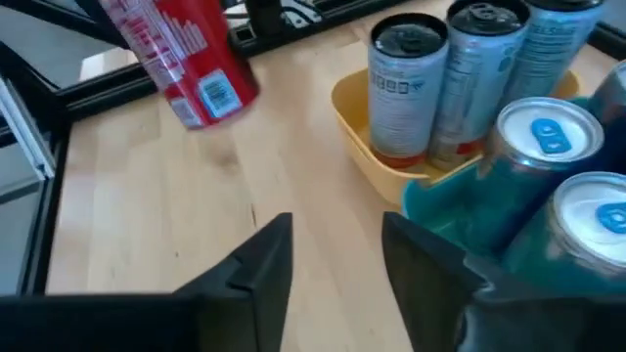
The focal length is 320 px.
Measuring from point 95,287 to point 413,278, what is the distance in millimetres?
359

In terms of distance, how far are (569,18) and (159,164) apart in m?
0.43

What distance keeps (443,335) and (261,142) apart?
35.5 centimetres

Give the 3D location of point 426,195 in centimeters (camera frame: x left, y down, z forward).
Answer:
(-9.7, 1.7, 27.0)

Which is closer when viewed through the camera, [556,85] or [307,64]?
[556,85]

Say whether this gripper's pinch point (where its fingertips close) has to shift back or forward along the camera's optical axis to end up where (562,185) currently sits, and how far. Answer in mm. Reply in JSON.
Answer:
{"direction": "forward", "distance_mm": 54}

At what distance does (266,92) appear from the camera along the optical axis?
1.505 feet

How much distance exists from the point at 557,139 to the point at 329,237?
20.0 cm

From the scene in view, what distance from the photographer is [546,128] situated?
0.602ft

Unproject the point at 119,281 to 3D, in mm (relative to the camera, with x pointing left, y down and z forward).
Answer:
(198, 110, 324)

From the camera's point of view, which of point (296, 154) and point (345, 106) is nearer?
point (345, 106)

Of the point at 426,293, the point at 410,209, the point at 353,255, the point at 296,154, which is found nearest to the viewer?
the point at 426,293

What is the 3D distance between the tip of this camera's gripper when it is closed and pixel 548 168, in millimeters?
138

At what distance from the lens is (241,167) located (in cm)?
38.5

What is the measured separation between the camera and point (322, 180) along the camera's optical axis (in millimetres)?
354

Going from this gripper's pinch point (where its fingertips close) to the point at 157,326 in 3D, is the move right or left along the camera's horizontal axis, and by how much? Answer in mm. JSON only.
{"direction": "left", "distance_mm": 28}

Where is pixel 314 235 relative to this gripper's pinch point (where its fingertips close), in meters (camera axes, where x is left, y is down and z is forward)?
(0.009, 0.042, 0.208)

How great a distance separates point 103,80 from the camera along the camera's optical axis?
1.646ft

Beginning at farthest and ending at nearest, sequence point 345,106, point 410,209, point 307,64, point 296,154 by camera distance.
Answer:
point 307,64 > point 296,154 > point 345,106 > point 410,209

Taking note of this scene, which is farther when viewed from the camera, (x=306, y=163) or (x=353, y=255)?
(x=306, y=163)

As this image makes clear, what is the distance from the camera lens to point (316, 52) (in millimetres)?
497

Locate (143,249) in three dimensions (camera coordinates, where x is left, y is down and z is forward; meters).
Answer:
(0.183, 0.081, 0.340)

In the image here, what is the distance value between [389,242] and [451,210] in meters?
0.23

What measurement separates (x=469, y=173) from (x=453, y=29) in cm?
11.8

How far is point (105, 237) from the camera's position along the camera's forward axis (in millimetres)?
359

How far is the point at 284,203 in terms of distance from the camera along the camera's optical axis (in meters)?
0.34

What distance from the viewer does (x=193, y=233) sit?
0.34 metres
